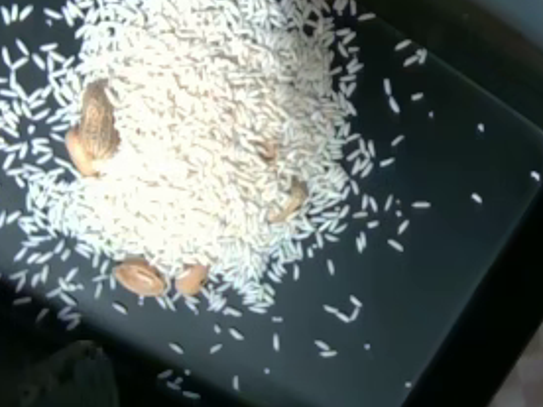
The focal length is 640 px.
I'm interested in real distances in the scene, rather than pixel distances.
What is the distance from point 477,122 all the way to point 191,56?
0.371ft

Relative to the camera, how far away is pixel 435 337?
263mm

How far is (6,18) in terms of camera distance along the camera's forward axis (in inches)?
9.52

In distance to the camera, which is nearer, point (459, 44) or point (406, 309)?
point (459, 44)

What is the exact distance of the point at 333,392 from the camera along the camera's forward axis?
0.27m

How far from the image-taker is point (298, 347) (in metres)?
0.26

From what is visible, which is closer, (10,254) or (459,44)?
(459,44)

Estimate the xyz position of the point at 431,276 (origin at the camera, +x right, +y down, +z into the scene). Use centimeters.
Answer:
(6.6, 3.0, 25.8)

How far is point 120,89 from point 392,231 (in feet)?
0.38

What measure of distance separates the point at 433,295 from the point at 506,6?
12.1cm

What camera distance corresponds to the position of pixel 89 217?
254 millimetres

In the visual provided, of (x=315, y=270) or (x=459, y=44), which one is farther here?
(x=315, y=270)

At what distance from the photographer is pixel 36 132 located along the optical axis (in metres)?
0.25

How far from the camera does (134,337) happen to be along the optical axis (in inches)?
10.37

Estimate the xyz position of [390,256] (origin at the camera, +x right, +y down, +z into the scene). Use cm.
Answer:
(4.8, 2.1, 25.7)

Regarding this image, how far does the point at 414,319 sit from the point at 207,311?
0.08 meters

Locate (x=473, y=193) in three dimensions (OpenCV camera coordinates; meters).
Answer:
(0.082, -0.004, 0.252)

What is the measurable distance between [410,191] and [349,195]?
0.03 metres

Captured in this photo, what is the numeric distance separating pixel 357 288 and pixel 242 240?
0.05 m

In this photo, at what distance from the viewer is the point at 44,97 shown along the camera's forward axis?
24.6 cm

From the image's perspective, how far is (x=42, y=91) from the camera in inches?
9.68
